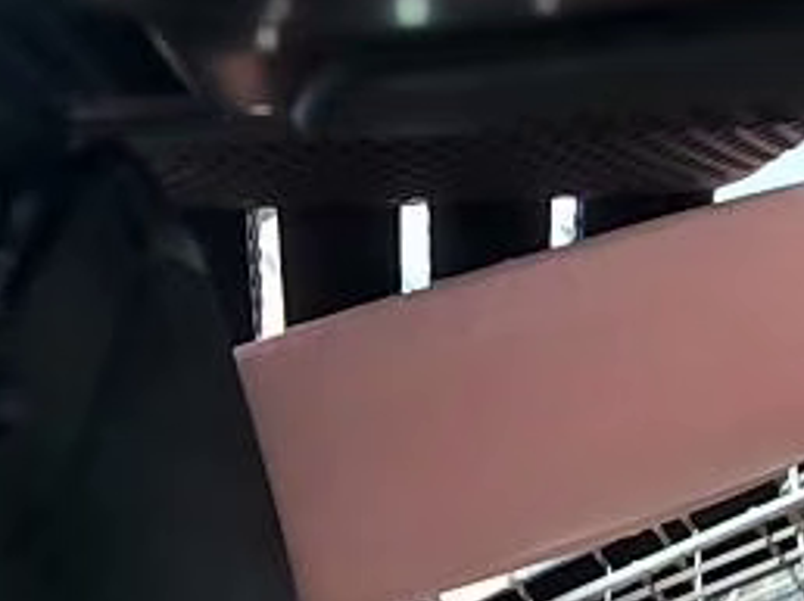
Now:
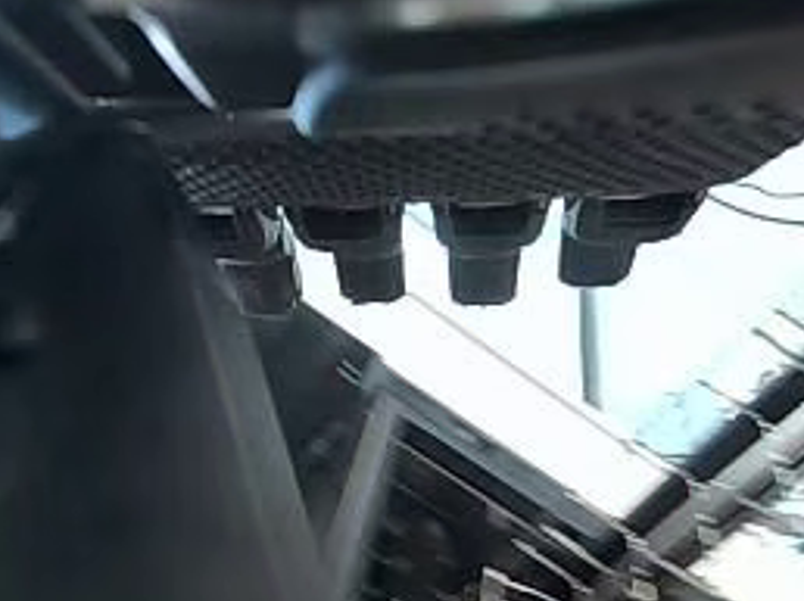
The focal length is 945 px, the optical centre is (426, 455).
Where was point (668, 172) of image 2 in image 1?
on the gripper
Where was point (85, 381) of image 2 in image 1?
on the gripper
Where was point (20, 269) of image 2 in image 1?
on the gripper
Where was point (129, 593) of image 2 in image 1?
on the gripper
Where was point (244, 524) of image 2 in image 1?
on the gripper
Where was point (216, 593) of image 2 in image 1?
on the gripper
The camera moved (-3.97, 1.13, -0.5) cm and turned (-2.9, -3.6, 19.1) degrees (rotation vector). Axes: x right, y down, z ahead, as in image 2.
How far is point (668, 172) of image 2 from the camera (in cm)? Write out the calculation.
In image 1: it moves with the camera, so can't triangulate
Depth ≈ 7.4 cm
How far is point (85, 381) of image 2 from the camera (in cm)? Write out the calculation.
In image 1: it moves with the camera, so can't triangulate
Depth ≈ 5.4 cm
